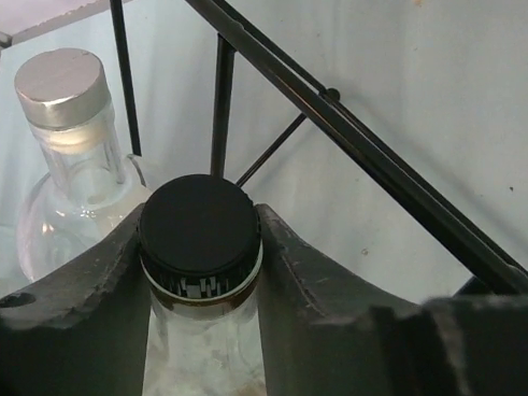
How wide is the black cap at (199, 235), for grasping purposes? 1.0 in, roughly.
To grasp the silver cap at (59, 79), what opening width is needed? Just about 1.2 in.
At what distance from the camera does the black cap at (199, 235) appear? Close to 4.0 in.
